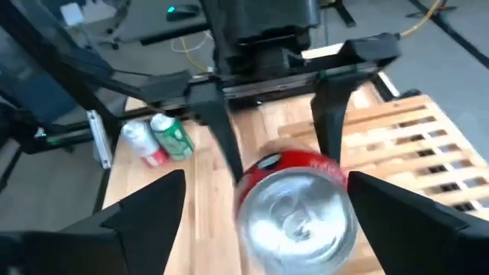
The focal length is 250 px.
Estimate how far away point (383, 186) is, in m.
0.087
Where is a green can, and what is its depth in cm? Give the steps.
Pixel: (169, 130)
Opposite edges: (159, 144), (183, 129)
Size in the image = sqrt((183 - 159)^2 + (144 - 129)^2) = 28 px
Real size: about 6.4 cm
Distance from the camera = focal length * real size / size in the image = 250 * 6.4 / 28 = 57.1 cm
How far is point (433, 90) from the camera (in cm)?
164.8
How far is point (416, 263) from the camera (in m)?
0.069
